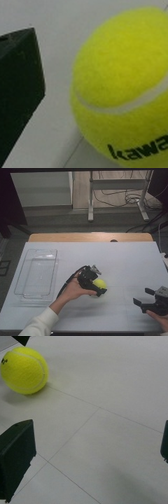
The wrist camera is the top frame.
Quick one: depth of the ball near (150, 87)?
Its depth is about 8.8cm.

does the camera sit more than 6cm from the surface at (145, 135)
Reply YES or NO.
YES

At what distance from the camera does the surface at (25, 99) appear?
Approximately 9.1cm.

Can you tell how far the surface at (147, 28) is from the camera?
Its depth is about 9.5cm.

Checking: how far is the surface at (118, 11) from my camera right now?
Its depth is about 16.5cm.

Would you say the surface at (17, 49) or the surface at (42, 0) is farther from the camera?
the surface at (42, 0)

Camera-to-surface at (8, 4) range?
I'd estimate 17.1cm.

